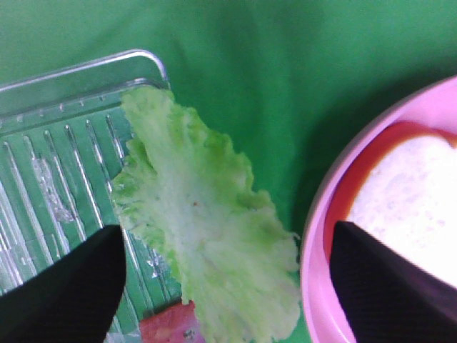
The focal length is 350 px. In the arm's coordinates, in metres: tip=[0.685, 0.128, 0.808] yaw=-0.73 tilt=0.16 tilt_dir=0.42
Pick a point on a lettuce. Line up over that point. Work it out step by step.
Lettuce: at (184, 196)
Where the gripper would land: (225, 239)
Error right in the picture ~ -0.015 m
Error up in the picture ~ 0.009 m
Picture right, in the arm's axes = (cos(yaw), sin(yaw)) = (cos(-0.73), sin(-0.73)) = (0.745, -0.667)
Picture up, in the arm's axes = (-sin(yaw), cos(yaw)) = (0.667, 0.745)
Move = error right * picture right + error up * picture up = -0.015 * (0.745, -0.667) + 0.009 * (0.667, 0.745) = (-0.005, 0.017) m
New position = tip + move = (0.685, 0.128) + (-0.005, 0.017) = (0.680, 0.145) m
Distance to move = sqrt((-0.005)**2 + 0.017**2) = 0.018 m
Lined up before the move (within 0.02 m)? 0.018 < 0.02, so yes
